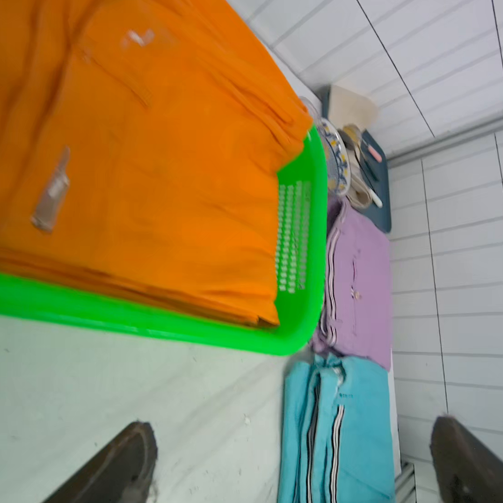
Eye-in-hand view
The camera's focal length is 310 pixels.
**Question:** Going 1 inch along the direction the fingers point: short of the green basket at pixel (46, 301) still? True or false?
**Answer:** True.

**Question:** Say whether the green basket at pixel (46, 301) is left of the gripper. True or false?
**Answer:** True.

